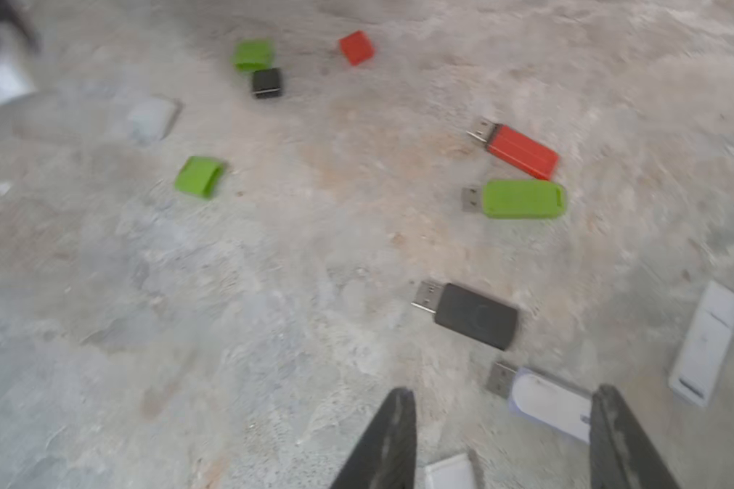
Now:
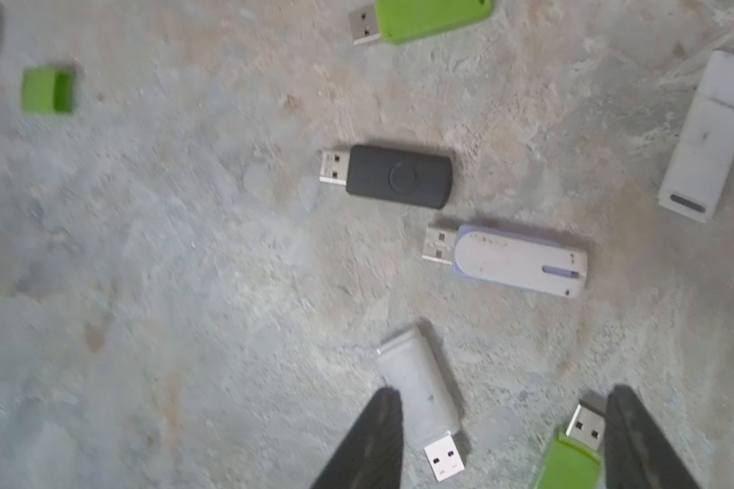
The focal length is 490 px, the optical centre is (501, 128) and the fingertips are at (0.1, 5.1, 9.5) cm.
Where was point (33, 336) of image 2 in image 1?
[86, 390]
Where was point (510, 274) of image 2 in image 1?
[556, 418]
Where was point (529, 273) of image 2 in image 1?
[571, 420]
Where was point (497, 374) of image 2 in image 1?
out of view
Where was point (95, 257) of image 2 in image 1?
[183, 326]
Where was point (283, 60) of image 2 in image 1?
[400, 206]
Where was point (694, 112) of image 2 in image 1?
[697, 319]
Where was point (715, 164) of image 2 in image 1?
[710, 362]
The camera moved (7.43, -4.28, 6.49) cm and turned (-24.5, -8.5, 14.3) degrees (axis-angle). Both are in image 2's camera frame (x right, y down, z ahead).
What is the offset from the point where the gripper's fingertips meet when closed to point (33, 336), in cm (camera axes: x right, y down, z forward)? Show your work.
In image 1: (86, 390)
Lens distortion: small
Corrected for the turn = (86, 390) rotated by (24.5, 8.5, -14.3) degrees = (278, 212)
Parallax in x = 278 - 33 = 245 px
Pixels from centre = 278 - 501 = -223 px
Depth = (focal length * move right - pixels from centre * move ahead) / parallax = (490 * 7.43 - (-223) * 6.49) / 245 = (3640.7 - (-1447.27)) / 245 = 5087.97 / 245 = 20.8 cm
Right of the camera ~ -20.0 cm
Down from the camera ~ 8.2 cm
From the fingertips = (right, down, depth) - fingertips = (-20.0, 8.2, 20.8) - (0.1, 5.1, 9.5) = (-20.1, 3.1, 11.3) cm
Between the fingers? no
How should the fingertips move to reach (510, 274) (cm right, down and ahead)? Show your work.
In image 1: (556, 418)
Lens distortion: small
Corrected for the turn = (556, 418) rotated by (24.5, 8.5, -14.3) degrees = (659, 159)
Parallax in x = 659 - 510 = 149 px
Pixels from centre = 659 - 501 = 158 px
Depth = (focal length * move right - pixels from centre * move ahead) / parallax = (490 * 7.43 - 158 * 6.49) / 149 = (3640.7 - 1025.42) / 149 = 2615.28 / 149 = 17.6 cm
Right of the camera ~ 0.3 cm
Down from the camera ~ 4.8 cm
From the fingertips = (right, down, depth) - fingertips = (0.3, 4.8, 17.6) - (0.1, 5.1, 9.5) = (0.2, -0.3, 8.1) cm
Between the fingers? no
